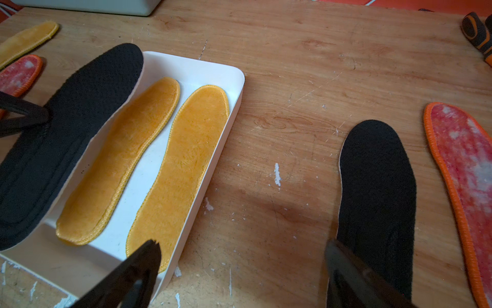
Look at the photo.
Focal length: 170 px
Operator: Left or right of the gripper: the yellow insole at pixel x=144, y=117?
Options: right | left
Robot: left
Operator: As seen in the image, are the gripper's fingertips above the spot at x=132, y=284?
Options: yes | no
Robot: yes
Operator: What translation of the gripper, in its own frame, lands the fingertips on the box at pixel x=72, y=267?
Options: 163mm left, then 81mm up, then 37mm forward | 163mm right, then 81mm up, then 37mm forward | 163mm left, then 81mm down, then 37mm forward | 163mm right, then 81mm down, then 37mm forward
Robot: 163mm left, then 81mm down, then 37mm forward
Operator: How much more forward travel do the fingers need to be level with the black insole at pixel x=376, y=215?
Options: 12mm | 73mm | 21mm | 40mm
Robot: 73mm
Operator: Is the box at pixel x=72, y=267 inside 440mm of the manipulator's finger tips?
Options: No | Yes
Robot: Yes
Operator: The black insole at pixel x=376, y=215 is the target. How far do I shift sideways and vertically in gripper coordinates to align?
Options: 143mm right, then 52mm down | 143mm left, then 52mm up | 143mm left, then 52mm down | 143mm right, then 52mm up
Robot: 143mm right, then 52mm down
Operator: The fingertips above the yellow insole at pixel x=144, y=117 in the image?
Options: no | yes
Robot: no
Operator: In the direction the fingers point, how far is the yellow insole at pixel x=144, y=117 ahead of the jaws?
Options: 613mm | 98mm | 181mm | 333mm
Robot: 181mm
